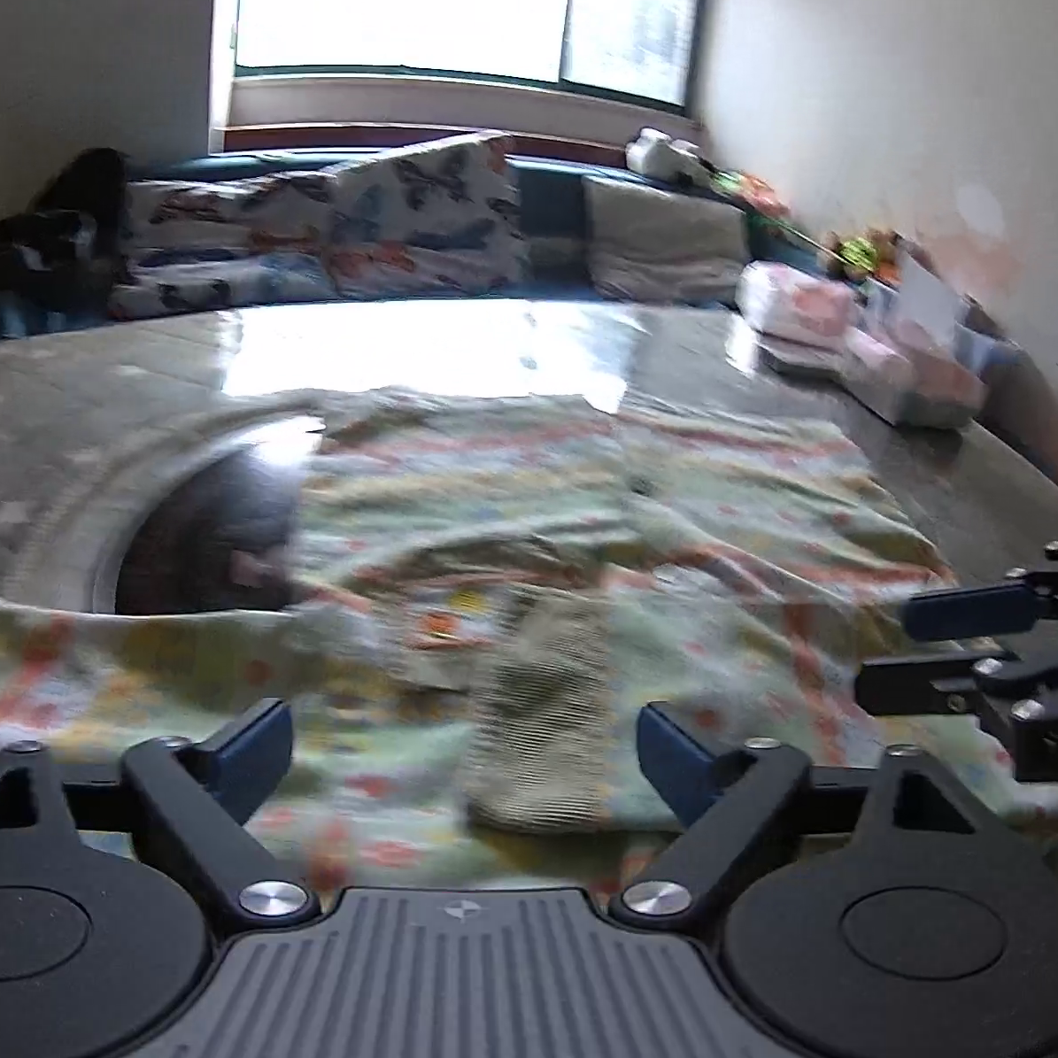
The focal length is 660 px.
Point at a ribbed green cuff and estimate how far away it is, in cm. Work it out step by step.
Location: (536, 717)
Edges: (473, 701), (614, 720)
Span in pixels = sqrt((614 - 473)**2 + (720 - 701)**2) = 142 px
Actual span ~ 4.4 cm
Distance = focal length * actual span / span in pixels = 660 * 4.4 / 142 = 20.5 cm
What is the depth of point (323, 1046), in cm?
4.0
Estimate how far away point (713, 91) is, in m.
2.33
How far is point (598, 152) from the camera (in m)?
2.14
